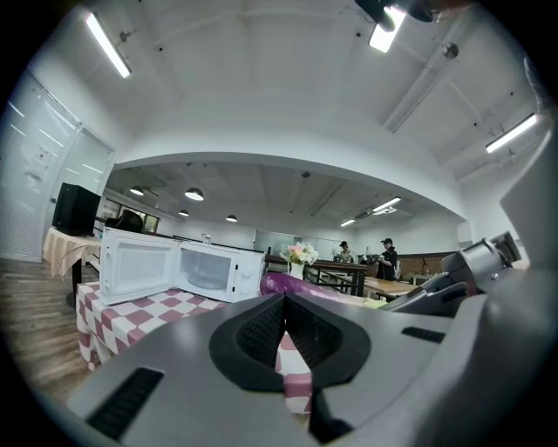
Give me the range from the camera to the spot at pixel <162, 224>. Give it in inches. 187.3
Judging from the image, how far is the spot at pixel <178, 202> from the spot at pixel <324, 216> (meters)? 6.211
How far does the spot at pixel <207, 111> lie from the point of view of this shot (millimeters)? 1618
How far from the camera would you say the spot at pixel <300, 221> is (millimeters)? 5061
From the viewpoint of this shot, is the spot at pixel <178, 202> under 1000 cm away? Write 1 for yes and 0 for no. 1
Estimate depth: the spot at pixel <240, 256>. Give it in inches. 21.5
